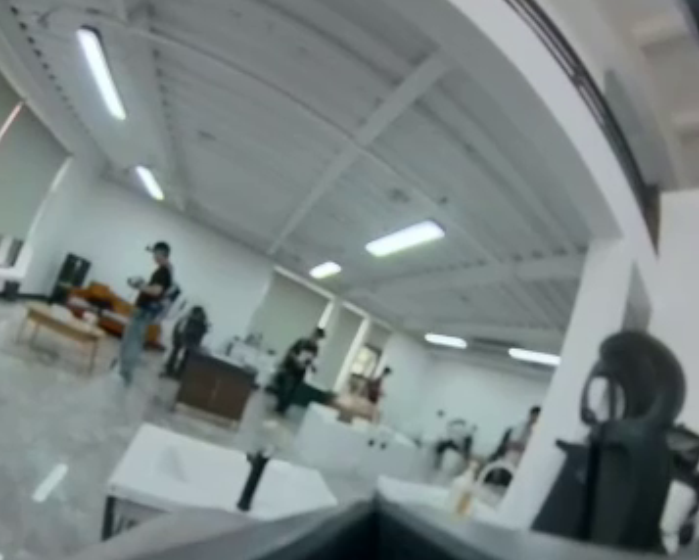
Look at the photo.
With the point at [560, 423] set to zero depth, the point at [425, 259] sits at 262 cm.
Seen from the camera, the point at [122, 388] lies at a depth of 264 cm.
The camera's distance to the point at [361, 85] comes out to 189 cm.
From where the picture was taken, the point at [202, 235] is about 485 cm away.
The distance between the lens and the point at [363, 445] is 309 cm.
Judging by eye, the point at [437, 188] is 255 cm from the camera.
